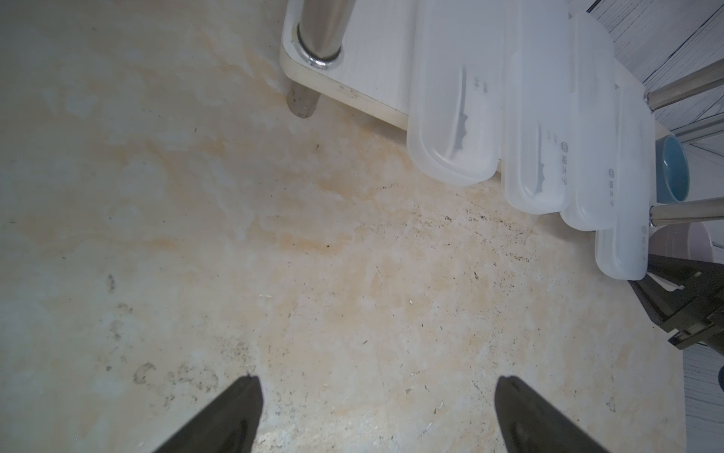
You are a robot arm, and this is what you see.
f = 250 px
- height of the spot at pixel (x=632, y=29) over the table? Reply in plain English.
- Its height is 0.045 m.
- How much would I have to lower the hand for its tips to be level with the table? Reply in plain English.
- I'd estimate 0.119 m.
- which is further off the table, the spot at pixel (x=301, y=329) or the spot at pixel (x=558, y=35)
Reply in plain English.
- It's the spot at pixel (x=558, y=35).
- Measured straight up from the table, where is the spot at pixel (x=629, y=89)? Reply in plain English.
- It's 0.065 m up.
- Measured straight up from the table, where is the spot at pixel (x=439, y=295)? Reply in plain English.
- Its height is 0.000 m.
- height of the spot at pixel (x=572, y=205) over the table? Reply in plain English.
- Its height is 0.077 m.
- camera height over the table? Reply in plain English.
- The camera is at 0.209 m.
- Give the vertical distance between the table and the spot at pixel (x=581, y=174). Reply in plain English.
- It's 0.081 m up.
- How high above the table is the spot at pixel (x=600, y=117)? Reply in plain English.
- It's 0.079 m up.
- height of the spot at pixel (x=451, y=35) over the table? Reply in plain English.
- It's 0.079 m up.
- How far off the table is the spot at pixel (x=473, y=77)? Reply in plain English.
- Its height is 0.080 m.
